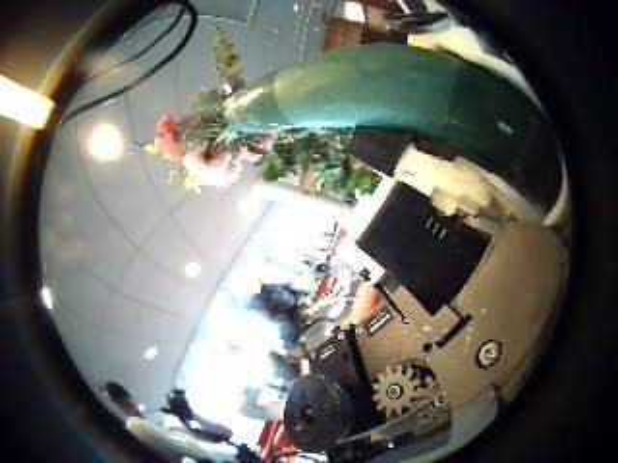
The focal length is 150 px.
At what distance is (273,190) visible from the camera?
3.372 m
